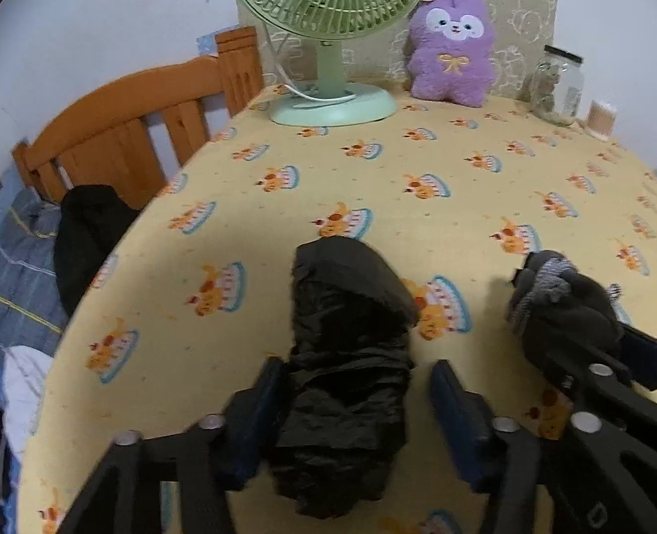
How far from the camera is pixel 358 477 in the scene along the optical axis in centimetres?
7.1

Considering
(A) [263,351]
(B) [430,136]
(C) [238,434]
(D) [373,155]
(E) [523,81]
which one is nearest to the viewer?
(C) [238,434]

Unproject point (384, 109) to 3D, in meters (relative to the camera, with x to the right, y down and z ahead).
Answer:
(0.068, -0.206, 0.353)

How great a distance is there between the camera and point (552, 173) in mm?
242

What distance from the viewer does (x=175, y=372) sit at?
0.429ft

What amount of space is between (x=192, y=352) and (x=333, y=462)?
3.82 inches

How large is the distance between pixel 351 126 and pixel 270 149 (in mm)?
101

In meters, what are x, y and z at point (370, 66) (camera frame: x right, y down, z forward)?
(0.069, -0.375, 0.476)

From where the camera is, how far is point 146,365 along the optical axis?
0.438 feet

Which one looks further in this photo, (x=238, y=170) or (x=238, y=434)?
(x=238, y=170)

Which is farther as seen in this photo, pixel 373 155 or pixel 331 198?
pixel 373 155

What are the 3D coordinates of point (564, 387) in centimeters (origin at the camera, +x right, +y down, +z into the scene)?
(7.4, 3.8, 7.0)

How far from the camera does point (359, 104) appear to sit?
1.127 feet

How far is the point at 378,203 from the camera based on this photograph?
21.1 cm

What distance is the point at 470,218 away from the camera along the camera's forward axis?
0.19 meters

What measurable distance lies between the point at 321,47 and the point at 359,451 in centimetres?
40.9

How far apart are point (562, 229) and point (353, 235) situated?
16.1cm

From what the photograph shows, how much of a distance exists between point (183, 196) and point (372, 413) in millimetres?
244

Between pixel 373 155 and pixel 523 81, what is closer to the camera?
pixel 373 155

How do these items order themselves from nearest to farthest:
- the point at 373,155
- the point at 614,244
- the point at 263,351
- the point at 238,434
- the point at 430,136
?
1. the point at 238,434
2. the point at 263,351
3. the point at 614,244
4. the point at 373,155
5. the point at 430,136

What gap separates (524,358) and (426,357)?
50 millimetres

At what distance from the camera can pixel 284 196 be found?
228mm

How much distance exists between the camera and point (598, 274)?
0.15m
